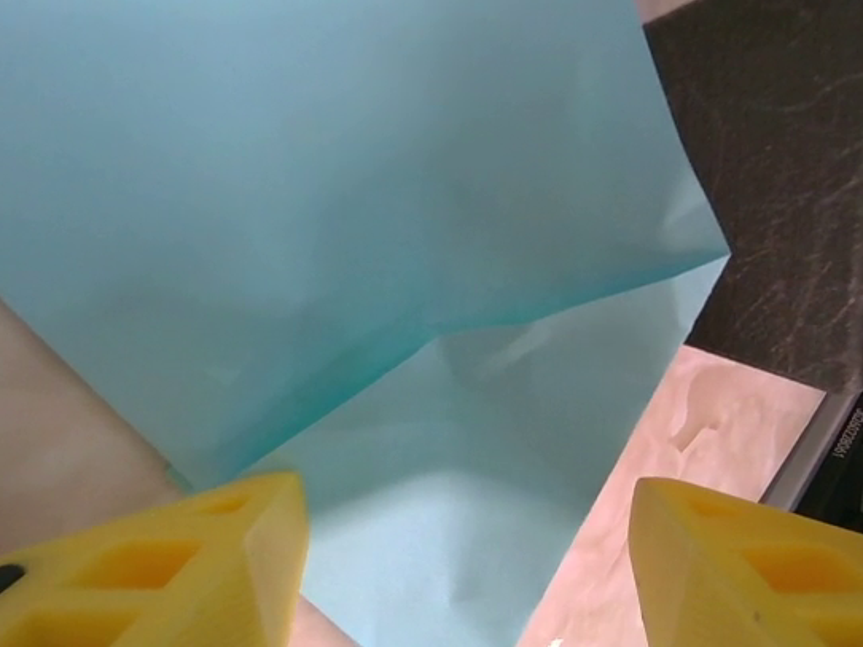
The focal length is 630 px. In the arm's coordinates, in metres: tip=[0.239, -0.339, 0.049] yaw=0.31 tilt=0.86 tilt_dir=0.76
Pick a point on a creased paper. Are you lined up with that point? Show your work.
Creased paper: at (316, 128)
Where the gripper would land, going straight down: (354, 451)
Gap right in the image ≈ -0.004 m
Gap up in the image ≈ 0.058 m
Image right, in the arm's axes = (cos(yaw), sin(yaw)) = (cos(0.31), sin(0.31)) = (0.952, 0.305)
Image up, in the arm's axes = (-sin(yaw), cos(yaw)) = (-0.305, 0.952)
Move = gap right × image right + gap up × image up = -0.004 × (0.952, 0.305) + 0.058 × (-0.305, 0.952) = (-0.021, 0.054) m
Target = tip + move = (0.239, -0.339) + (-0.021, 0.054) = (0.218, -0.285) m
Length of the move = √((-0.021)² + 0.054²) = 0.058 m
Lined up (within 0.02 m)? 0.058 ≥ 0.02, so no
